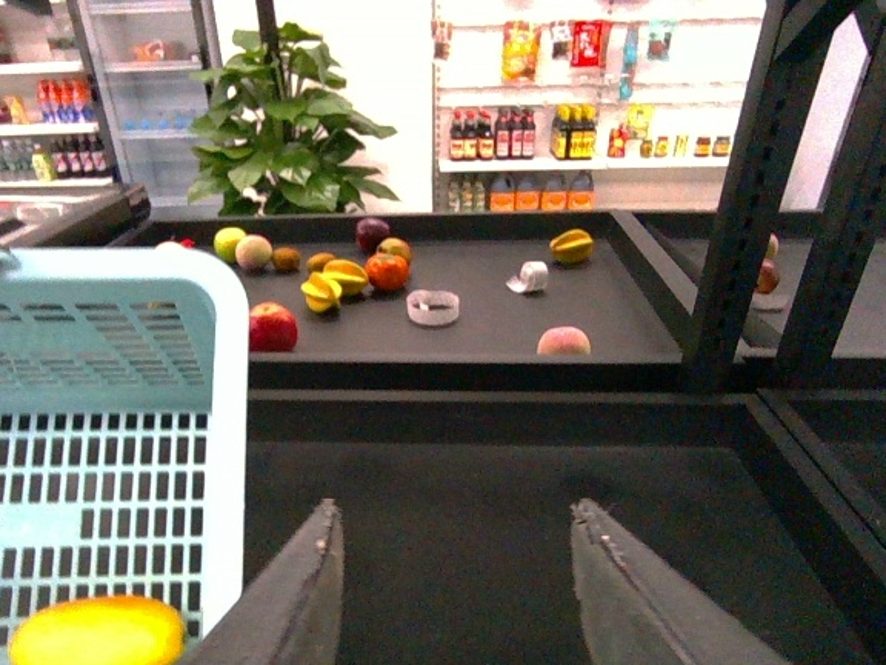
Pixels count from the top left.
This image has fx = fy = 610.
how far left-right is the mango at (105, 639) relative to the hand
Report lengths in cm.
left: 19.1
What's the distance from my viewpoint to the mango at (105, 639), in cm? Leave out the unit.
38.3
up/down in my cam frame to face the mango at (105, 639)
down
